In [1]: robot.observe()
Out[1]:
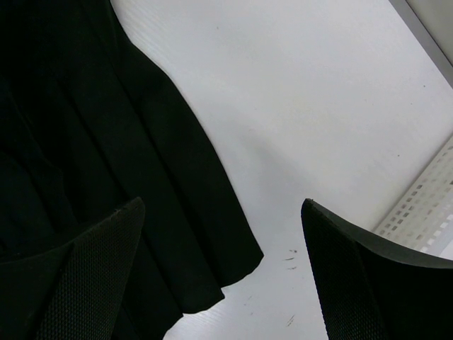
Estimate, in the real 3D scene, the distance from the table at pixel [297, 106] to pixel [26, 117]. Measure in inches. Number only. 10.1
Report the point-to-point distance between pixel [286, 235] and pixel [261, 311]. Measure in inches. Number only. 4.0
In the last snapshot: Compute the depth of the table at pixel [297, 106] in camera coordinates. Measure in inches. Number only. 12.0
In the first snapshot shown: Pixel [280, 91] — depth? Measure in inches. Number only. 11.6
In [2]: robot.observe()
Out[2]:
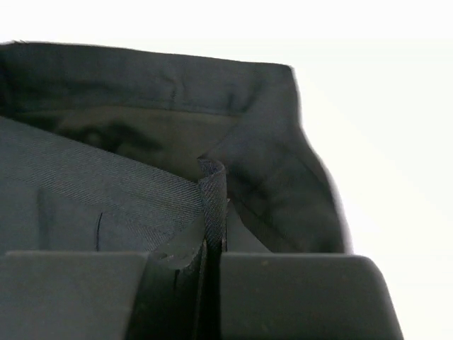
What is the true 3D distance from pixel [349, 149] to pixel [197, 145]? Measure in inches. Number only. 3.9
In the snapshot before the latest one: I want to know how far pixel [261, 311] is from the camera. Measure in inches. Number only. 13.6
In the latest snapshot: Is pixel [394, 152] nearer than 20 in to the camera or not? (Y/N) Y
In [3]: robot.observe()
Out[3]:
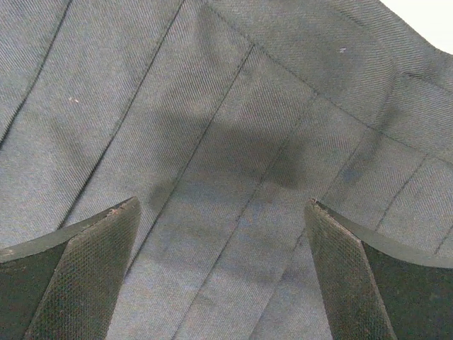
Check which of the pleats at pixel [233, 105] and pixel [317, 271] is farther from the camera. pleats at pixel [233, 105]
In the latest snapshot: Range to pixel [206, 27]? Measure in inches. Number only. 5.6
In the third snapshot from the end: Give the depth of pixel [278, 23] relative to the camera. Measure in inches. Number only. 11.1
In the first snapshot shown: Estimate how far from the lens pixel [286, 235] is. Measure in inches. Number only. 13.1
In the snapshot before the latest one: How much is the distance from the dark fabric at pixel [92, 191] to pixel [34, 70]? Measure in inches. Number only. 3.9
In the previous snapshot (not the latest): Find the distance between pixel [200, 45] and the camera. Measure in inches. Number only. 7.3
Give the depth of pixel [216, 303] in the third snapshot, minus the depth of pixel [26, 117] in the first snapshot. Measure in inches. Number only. -1.5
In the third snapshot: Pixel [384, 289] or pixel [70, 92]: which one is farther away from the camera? pixel [70, 92]
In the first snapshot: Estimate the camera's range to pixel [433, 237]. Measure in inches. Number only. 10.8
